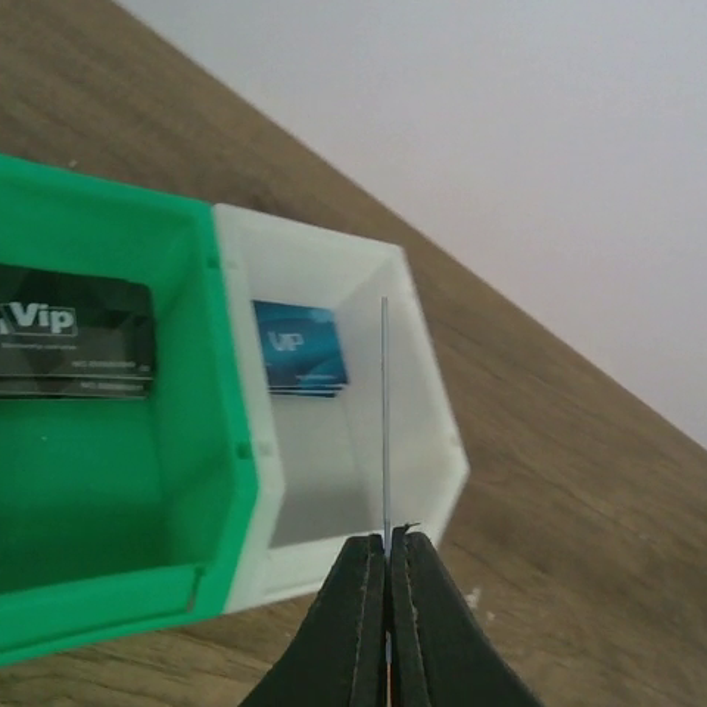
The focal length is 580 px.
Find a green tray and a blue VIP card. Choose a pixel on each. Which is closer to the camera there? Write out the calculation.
Green tray: pixel (72, 522), depth ≈ 25.1 cm
Blue VIP card: pixel (301, 349), depth ≈ 35.4 cm
Depths: 25.1 < 35.4
Closer: green tray
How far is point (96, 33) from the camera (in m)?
0.388
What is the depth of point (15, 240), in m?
0.252
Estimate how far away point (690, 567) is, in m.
0.542
